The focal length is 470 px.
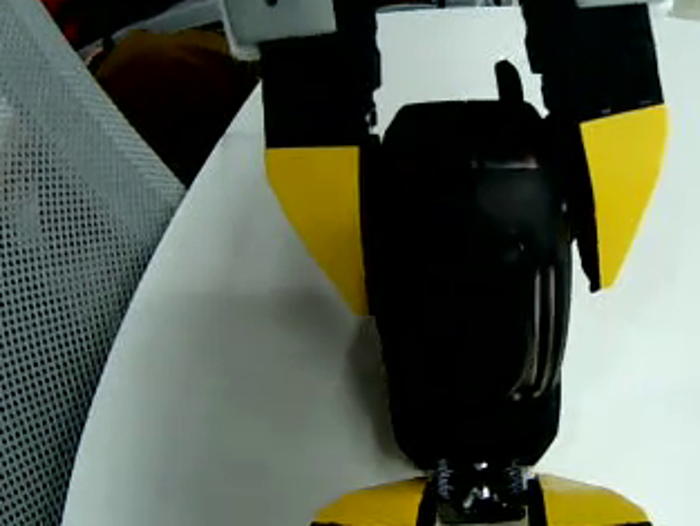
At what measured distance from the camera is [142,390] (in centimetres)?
17.4

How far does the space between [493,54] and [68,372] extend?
0.340 metres

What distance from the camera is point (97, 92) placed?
0.735 ft

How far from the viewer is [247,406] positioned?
162mm

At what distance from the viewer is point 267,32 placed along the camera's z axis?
91 millimetres

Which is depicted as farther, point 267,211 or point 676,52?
point 676,52

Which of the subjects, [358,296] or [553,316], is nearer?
[553,316]

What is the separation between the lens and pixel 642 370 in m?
0.137

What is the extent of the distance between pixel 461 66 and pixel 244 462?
0.289m

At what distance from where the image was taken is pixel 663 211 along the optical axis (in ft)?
0.606

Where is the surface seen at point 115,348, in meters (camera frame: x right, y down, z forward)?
(-0.107, 0.037, 0.192)

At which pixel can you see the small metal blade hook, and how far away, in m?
[479,486], 0.115 m

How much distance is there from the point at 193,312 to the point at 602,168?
0.548 ft

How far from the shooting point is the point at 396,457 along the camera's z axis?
0.139 metres

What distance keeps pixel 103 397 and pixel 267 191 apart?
0.428 feet

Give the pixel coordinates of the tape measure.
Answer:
(470, 265)

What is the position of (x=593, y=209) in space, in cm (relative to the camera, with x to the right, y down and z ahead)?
(5.6, -1.3, 9.9)

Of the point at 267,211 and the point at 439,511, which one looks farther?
the point at 267,211

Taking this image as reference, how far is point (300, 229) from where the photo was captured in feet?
0.369
